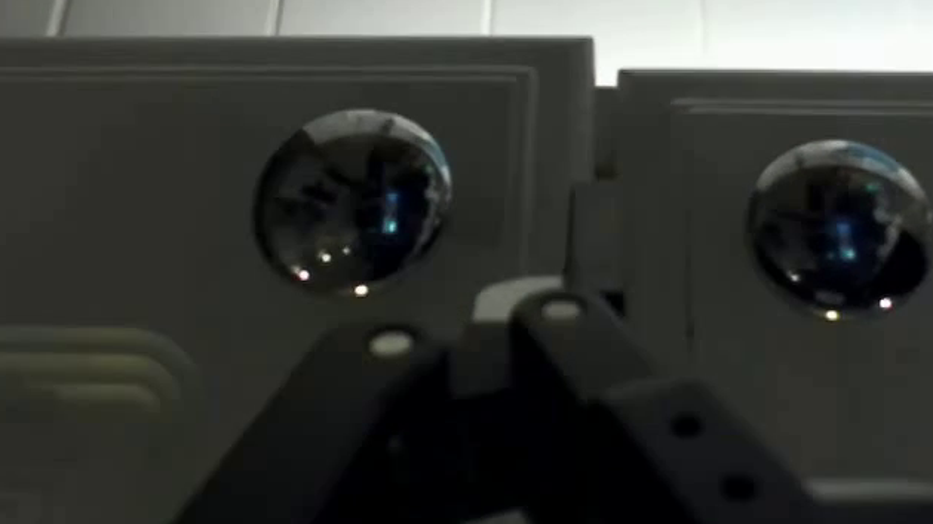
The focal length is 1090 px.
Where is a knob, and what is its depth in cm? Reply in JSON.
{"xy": [358, 186], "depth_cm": 17.2}
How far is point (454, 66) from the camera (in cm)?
19.6
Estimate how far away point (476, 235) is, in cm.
18.0
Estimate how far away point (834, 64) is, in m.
0.546
